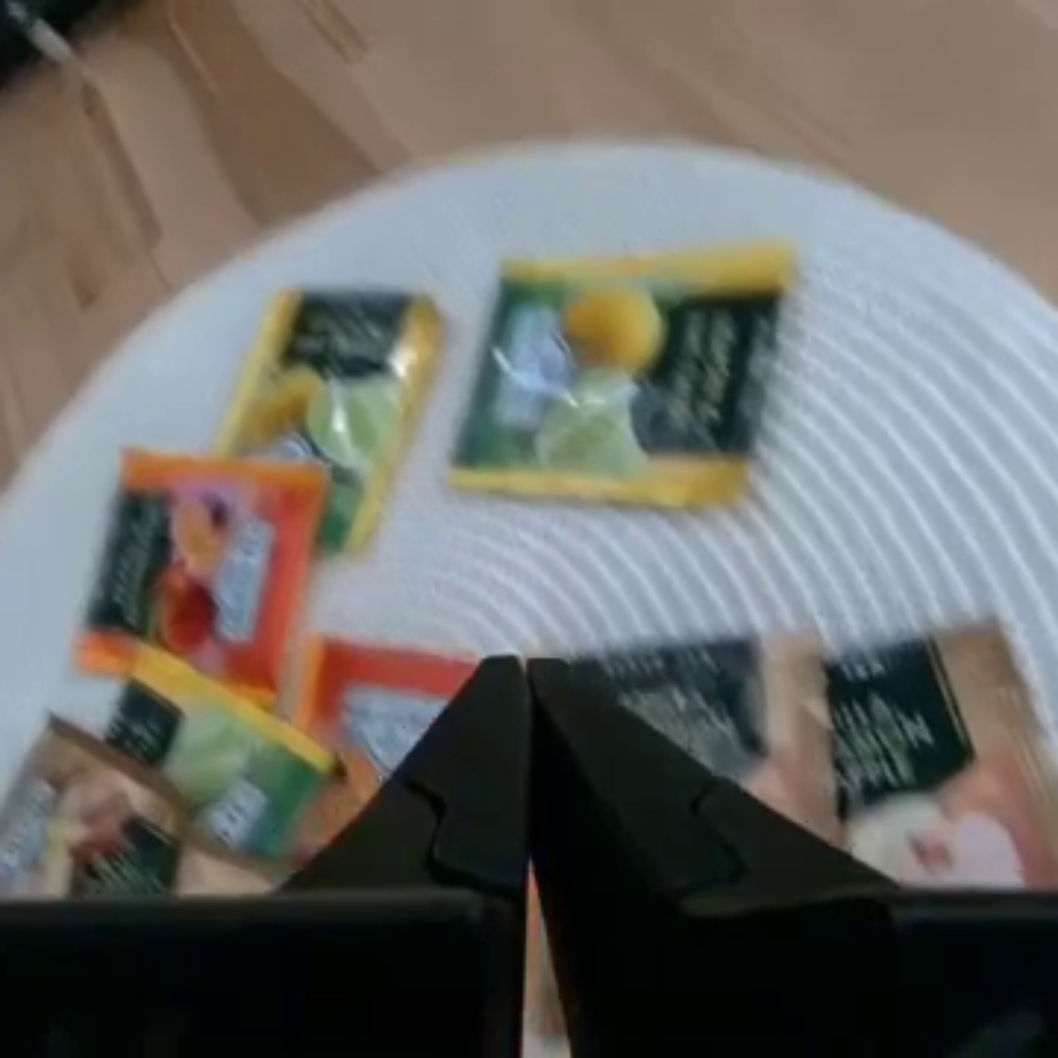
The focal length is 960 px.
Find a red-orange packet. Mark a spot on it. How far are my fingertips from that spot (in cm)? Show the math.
Where the fingertips would meet: pixel (529, 698), depth ≈ 10.9 cm
Red-orange packet: pixel (198, 598), depth ≈ 26.6 cm
Forward = object depth - fingertip depth = 26.6 - 10.9 = 15.7 cm
Right of the fingertips ≈ -7.7 cm
Down from the fingertips ≈ -0.1 cm
Distance = √(forward² + right² + down²) = √(15.7² + (-7.7)² + (-0.1)²) = 17.5 cm
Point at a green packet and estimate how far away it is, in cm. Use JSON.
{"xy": [342, 365], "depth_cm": 27.5}
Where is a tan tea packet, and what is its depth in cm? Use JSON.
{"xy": [953, 806], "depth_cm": 16.5}
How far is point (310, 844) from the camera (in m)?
0.218
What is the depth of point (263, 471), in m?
0.272
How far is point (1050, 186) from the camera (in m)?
0.203
